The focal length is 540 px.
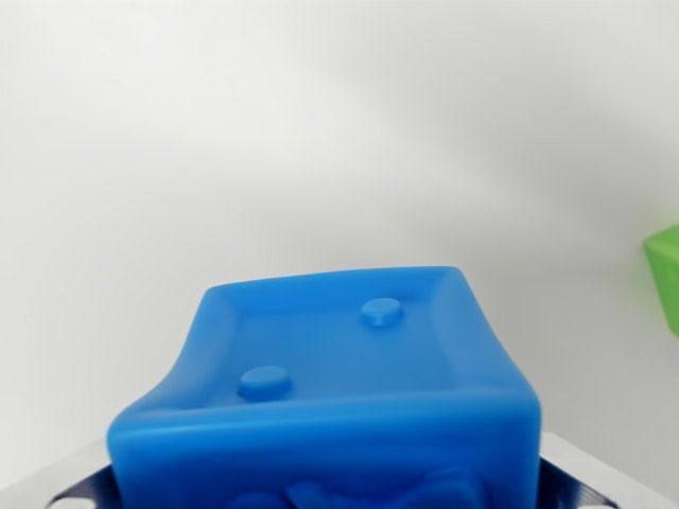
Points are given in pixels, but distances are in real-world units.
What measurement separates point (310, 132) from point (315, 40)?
1.53 inches

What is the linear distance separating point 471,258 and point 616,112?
0.301ft

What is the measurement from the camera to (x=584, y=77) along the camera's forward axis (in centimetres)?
24.0

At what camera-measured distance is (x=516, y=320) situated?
27.3 cm

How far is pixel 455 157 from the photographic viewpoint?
250mm

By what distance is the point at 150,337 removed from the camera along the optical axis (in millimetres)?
274

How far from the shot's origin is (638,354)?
0.914 ft

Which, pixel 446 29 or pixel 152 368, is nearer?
pixel 446 29

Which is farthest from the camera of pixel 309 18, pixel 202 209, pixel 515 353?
pixel 515 353

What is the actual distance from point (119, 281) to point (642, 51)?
264 mm

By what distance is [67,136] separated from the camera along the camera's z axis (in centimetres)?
24.7

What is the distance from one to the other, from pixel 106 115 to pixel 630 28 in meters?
0.23

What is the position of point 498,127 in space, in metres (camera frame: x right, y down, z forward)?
(0.068, -0.059, 0.246)

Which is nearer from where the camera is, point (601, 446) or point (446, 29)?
point (446, 29)

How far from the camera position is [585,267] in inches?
10.44

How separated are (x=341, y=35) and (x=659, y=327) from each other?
21.2cm

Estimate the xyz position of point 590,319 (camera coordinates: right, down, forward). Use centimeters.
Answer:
(12.2, 3.2, 27.3)

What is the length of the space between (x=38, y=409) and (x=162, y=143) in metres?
0.16

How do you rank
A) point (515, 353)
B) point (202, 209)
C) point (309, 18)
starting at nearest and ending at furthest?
point (309, 18) → point (202, 209) → point (515, 353)

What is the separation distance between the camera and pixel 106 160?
25.0cm

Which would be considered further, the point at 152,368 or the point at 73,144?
the point at 152,368

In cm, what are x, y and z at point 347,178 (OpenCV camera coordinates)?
(0.0, -3.7, 25.3)

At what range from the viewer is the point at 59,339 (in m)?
0.28
